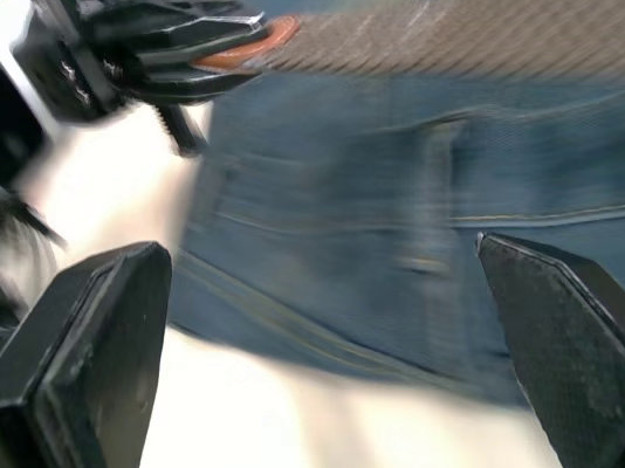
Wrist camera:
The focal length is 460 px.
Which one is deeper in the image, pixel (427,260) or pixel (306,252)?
pixel (306,252)
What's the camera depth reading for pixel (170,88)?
16.0 cm
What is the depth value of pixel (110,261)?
7.7 cm
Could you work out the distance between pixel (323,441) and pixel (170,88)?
17.4 cm
